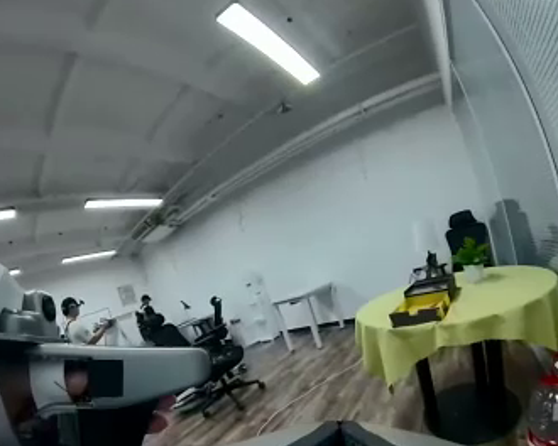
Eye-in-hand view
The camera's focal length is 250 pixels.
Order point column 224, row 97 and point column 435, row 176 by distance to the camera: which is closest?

In the depth comparison of point column 224, row 97 and point column 435, row 176, the closer one is point column 435, row 176.

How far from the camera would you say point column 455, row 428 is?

From the lens, point column 455, row 428 is about 2.6 ft away.

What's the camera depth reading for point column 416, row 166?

The camera is separated from point column 416, row 166 by 10.1 ft.

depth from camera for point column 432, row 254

The distance between the lens and point column 432, row 254 is 4.3 ft.

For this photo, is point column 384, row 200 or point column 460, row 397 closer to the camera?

Depth-wise, of point column 384, row 200 and point column 460, row 397, the nearer is point column 460, row 397.

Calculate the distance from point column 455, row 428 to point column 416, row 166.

The real-world distance between point column 455, row 428 and point column 416, row 166 is approximately 10.0 ft.

